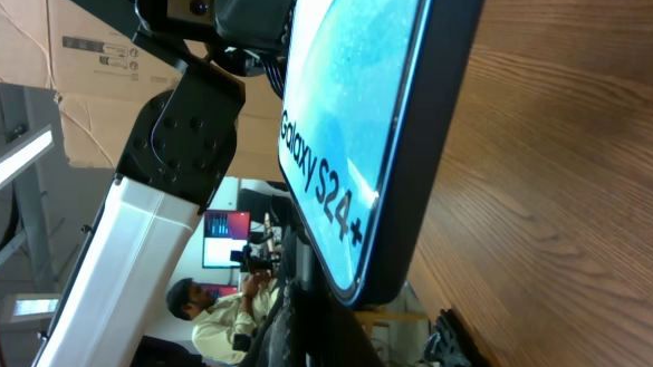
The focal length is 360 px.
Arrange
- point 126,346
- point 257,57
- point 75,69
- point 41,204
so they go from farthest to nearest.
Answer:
point 41,204
point 75,69
point 126,346
point 257,57

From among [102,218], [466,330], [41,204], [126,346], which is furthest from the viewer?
[41,204]

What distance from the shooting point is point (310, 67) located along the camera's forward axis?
0.088 metres

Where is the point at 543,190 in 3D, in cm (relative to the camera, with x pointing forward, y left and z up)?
(40.6, -24.3, -0.7)

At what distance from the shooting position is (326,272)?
0.232ft

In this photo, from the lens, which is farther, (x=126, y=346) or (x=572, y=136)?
(x=572, y=136)

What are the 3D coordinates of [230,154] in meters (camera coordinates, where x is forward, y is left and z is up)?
(0.223, 0.059, 0.018)

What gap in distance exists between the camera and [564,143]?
385mm

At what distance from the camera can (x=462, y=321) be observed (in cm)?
52.3

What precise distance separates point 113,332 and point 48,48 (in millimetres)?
657

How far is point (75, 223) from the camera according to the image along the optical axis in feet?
14.251

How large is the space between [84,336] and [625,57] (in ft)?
1.634

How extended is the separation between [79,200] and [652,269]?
507.0cm

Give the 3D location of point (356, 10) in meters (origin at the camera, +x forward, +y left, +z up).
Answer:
(0.063, -0.005, 0.030)

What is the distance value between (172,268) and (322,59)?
0.696 feet

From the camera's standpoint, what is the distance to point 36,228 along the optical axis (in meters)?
4.086

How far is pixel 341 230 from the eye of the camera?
6.4 cm

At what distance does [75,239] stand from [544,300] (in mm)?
5250

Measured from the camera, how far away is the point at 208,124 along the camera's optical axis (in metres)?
0.213

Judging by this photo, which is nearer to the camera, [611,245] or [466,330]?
[611,245]

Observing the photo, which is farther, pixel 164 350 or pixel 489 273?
pixel 489 273

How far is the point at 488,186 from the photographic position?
49.3 centimetres

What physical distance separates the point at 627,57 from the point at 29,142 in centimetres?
436.3
